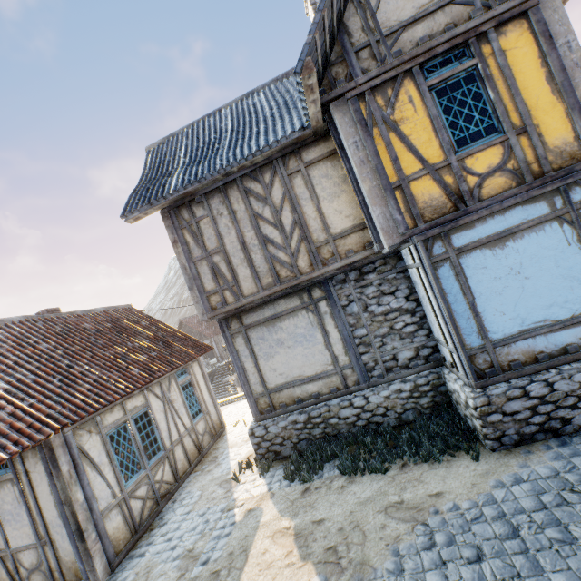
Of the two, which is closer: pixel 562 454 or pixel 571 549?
pixel 571 549

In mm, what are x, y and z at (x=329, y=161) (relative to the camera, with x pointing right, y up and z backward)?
(869, 2914, -6543)

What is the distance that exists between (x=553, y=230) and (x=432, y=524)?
5.09 m

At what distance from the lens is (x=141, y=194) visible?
7.30 m

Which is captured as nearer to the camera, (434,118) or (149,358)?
(434,118)

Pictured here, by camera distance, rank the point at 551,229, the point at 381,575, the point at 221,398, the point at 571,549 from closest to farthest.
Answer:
1. the point at 571,549
2. the point at 381,575
3. the point at 551,229
4. the point at 221,398

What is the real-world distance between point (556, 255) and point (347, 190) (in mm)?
3973

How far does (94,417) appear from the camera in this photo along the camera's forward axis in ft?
21.0

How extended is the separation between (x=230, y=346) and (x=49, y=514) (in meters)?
4.69

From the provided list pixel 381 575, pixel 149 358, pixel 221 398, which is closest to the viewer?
pixel 381 575

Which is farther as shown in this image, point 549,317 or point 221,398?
point 221,398

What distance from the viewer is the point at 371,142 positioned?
18.0 feet

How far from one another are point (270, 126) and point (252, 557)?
28.8 feet

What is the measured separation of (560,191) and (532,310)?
208cm

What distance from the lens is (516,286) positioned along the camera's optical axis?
511 cm

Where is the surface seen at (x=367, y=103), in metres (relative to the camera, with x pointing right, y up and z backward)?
(1.45, 3.51, -5.47)

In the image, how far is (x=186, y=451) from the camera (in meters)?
8.66

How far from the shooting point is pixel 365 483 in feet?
17.9

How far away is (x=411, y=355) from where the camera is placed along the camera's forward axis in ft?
22.8

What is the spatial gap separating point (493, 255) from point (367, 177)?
8.74 feet

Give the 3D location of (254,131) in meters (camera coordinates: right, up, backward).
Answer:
(-0.92, 4.07, -7.42)

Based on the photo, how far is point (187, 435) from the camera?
9.00m

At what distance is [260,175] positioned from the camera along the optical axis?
6797 mm
